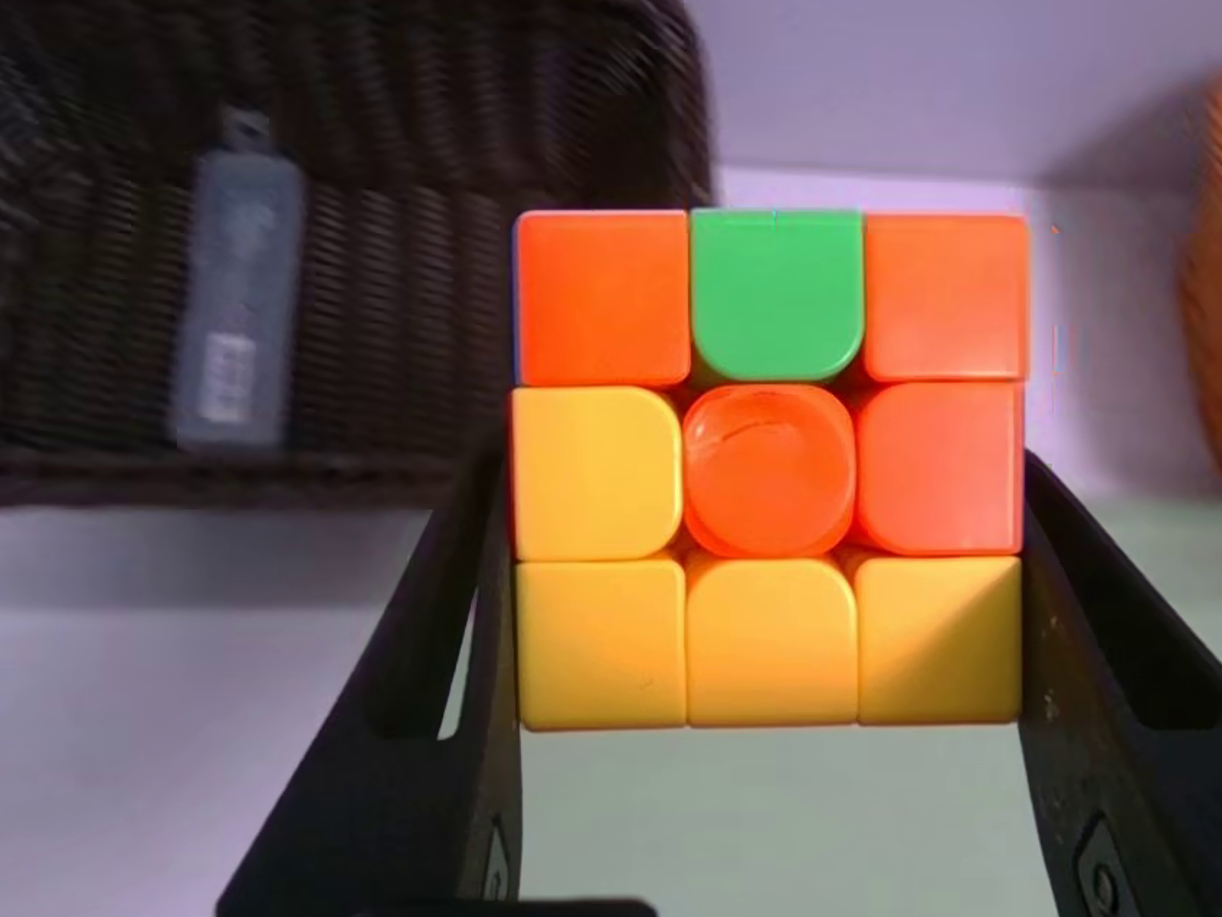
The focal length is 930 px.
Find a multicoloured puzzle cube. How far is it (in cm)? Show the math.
Location: (776, 354)
Edge pixels: (767, 211), (775, 725)
Apparent span = sqrt((775 - 767)^2 + (725 - 211)^2) = 514 px
Real span: about 6.2 cm
Depth = focal length * real span / apparent span = 930 * 6.2 / 514 = 11.2 cm
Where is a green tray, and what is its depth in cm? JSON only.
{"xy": [828, 854], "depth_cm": 33.5}
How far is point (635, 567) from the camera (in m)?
0.112
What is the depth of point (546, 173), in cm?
40.6
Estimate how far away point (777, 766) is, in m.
0.344
